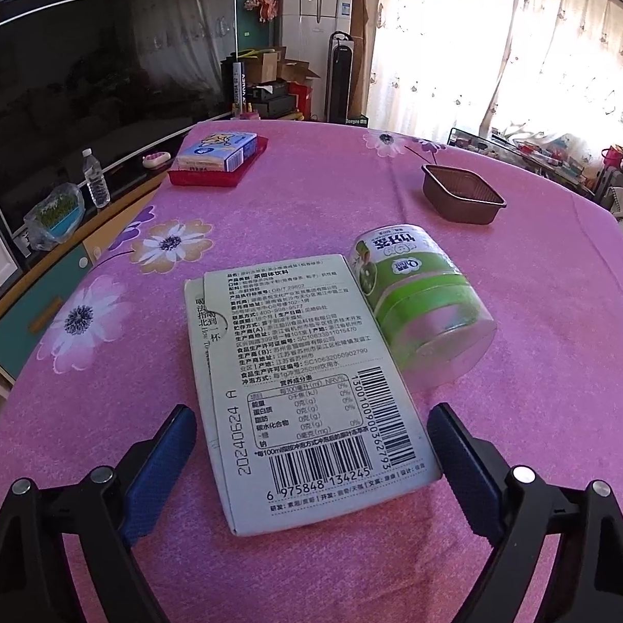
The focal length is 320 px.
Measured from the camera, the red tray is 25.6 cm away.
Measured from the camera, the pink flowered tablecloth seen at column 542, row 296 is 19.3 cm away.
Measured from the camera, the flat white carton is 11.3 cm away.
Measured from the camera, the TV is 83.6 cm away.
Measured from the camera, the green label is 12.0 cm away.
